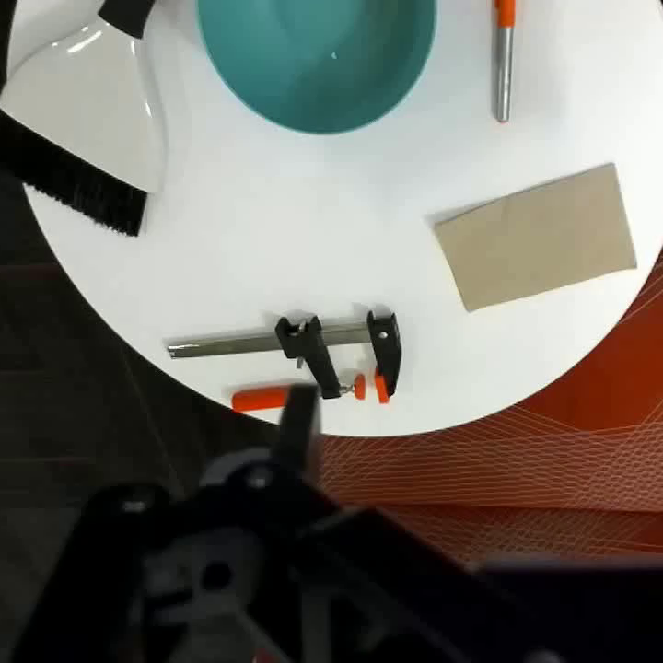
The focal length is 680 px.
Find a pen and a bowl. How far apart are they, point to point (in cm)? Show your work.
Pen: pixel (505, 70), depth: about 54.5 cm
Bowl: pixel (318, 64), depth: about 54.5 cm
Difference across the image: about 15.1 cm
Depth difference = 54.5 - 54.5 = 0.0 cm
Straight-line distance = sqrt(difference across the image^2 + depth difference^2) = sqrt(15.1^2 + 0.0^2) = 15.1 cm
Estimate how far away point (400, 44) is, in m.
0.508
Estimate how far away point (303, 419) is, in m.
0.137
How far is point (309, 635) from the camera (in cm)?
9.9
